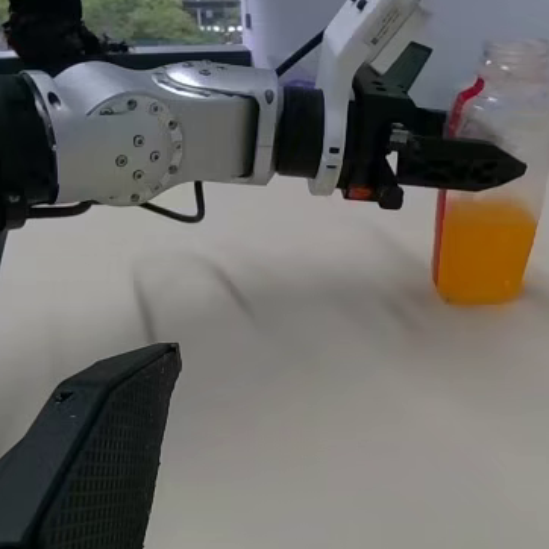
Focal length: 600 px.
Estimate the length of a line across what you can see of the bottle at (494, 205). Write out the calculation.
Actual size ≈ 15.6 cm
Edge pixels: (484, 302), (512, 43)
Size in the image = √((512 - 484)² + (302 - 43)²) = 261 px
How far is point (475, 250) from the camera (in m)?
0.370
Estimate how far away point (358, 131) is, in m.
0.329
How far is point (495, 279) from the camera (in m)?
0.384
